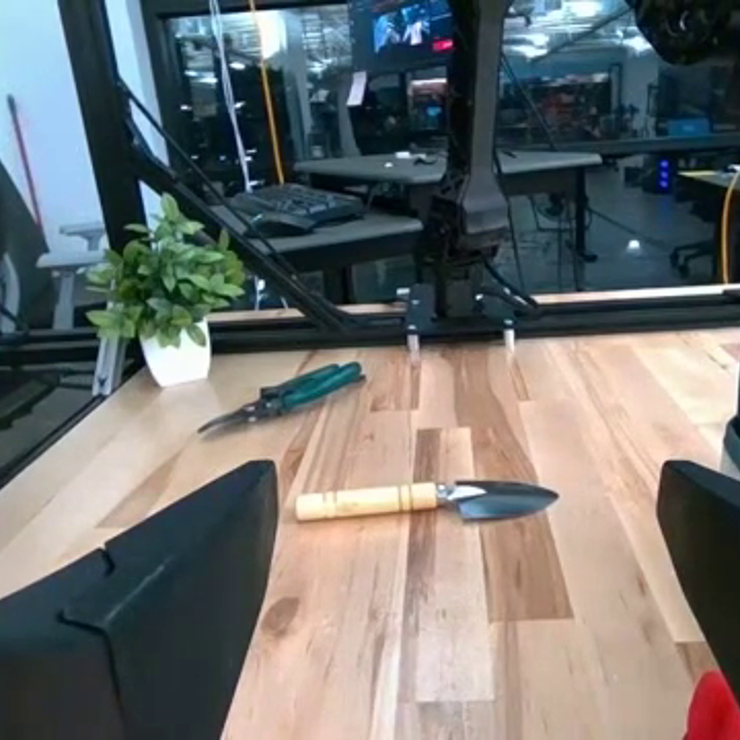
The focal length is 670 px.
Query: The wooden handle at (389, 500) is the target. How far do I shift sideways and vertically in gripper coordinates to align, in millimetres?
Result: Left: 30mm / down: 175mm
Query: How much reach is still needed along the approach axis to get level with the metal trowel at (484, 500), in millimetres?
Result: About 284mm
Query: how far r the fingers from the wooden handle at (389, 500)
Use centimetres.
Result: About 33.1cm
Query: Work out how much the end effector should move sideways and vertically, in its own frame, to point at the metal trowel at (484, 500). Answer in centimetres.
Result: Right: 3.2cm / down: 17.7cm
